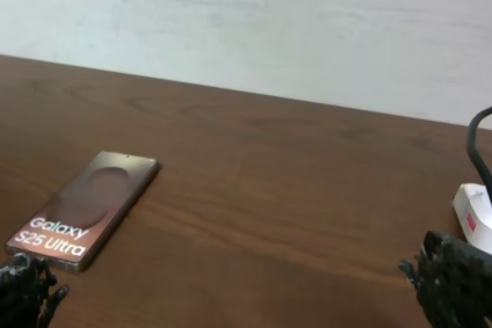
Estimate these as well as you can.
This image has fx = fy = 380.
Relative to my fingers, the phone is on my left.
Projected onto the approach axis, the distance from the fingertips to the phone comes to 0.191 m.
